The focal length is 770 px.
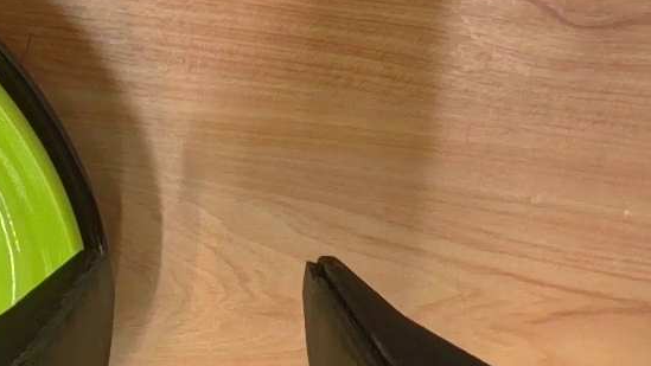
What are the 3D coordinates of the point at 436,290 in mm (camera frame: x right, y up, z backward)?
(25, -25, -183)

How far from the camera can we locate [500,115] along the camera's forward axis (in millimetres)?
166

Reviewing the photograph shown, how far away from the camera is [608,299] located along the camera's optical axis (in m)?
0.18

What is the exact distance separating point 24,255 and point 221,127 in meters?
0.05

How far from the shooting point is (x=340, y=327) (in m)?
0.11

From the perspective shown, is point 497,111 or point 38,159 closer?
point 38,159

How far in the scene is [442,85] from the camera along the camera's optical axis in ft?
0.54

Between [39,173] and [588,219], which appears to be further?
[588,219]

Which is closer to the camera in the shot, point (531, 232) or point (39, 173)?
point (39, 173)

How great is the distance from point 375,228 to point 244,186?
1.22 inches

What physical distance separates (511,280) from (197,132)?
78 millimetres

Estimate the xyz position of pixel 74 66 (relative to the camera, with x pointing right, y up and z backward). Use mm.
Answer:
(-56, 26, -163)

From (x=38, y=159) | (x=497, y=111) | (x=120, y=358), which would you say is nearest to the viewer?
(x=38, y=159)

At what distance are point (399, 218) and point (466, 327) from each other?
33mm

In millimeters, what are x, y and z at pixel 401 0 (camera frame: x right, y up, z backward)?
(14, 36, -157)

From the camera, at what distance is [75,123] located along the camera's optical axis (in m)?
0.17

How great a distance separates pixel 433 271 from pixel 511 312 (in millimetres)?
21

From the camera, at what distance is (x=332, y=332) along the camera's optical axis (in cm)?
11.3

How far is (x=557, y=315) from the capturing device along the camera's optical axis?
7.26 inches

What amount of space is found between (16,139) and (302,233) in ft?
0.22

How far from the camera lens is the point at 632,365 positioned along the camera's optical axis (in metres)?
0.19

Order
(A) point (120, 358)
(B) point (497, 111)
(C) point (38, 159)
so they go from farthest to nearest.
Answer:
1. (A) point (120, 358)
2. (B) point (497, 111)
3. (C) point (38, 159)

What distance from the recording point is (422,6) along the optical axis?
15.7 cm
